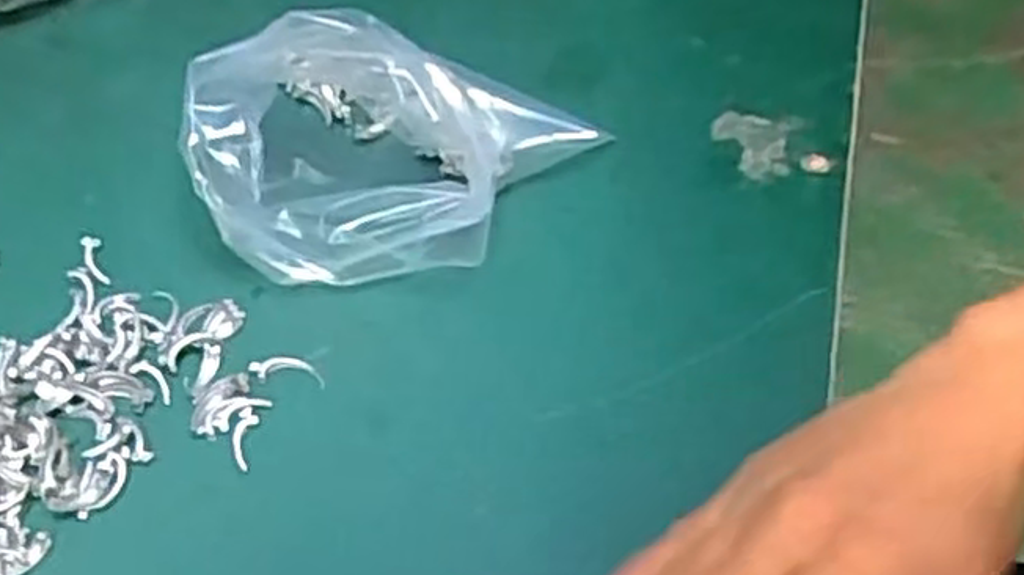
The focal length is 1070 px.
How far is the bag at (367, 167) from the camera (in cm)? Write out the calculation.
Opposite edges: (181, 137), (606, 137)
Physical span: about 14.9 cm
Span in the image = 606 - 181 = 425 px
Distance = focal length * physical span / span in the image = 1070 * 14.9 / 425 = 37.5 cm
